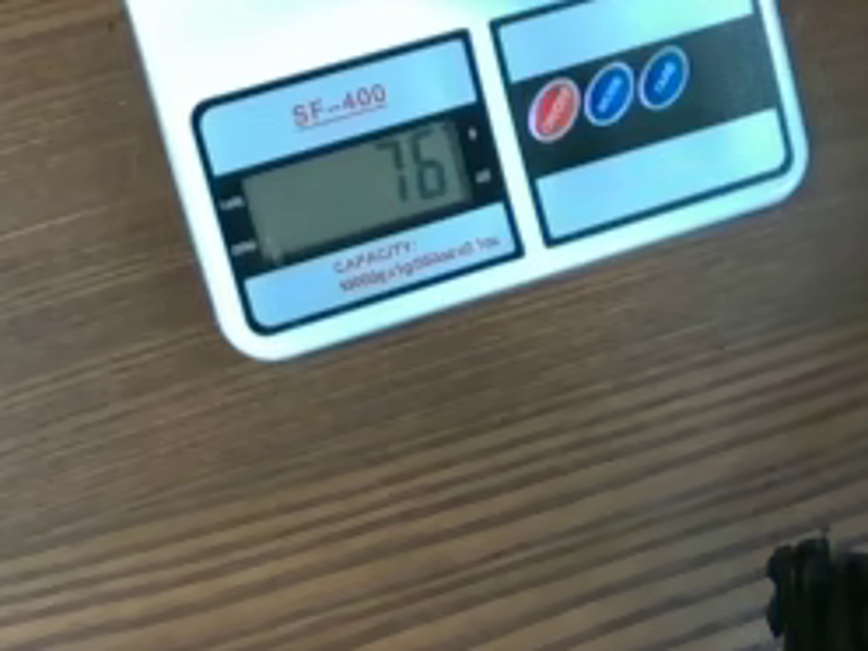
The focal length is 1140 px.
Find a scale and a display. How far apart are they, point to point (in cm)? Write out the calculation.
Scale: at (467, 120), depth ≈ 26.6 cm
Display: at (390, 180), depth ≈ 26.4 cm
Offset in the image plane ≈ 2.3 cm
Depth offset = 26.6 - 26.4 = 0.2 cm
Straight-line distance = √(offset in the image plane² + depth offset²) = √(2.3² + 0.2²) = 2.3 cm
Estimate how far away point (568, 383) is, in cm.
28.7
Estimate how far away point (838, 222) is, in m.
0.298
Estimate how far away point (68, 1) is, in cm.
27.6
